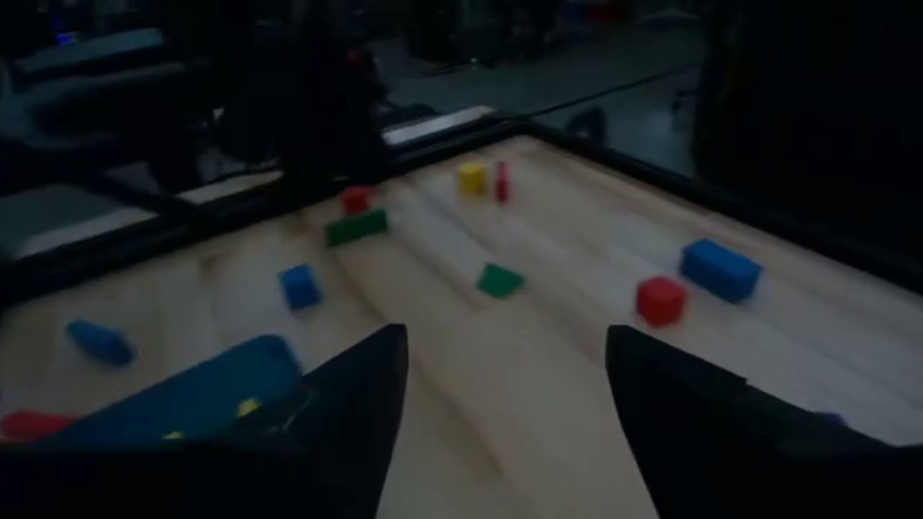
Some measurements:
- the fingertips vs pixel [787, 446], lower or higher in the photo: Higher.
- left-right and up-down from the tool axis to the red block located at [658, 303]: Right 149 millimetres, down 113 millimetres.
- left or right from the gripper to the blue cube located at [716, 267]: Right.
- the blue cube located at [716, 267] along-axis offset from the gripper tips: 295 millimetres.
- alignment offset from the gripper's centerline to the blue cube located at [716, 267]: Right 214 millimetres, down 96 millimetres.
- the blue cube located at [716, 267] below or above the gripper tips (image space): Above.
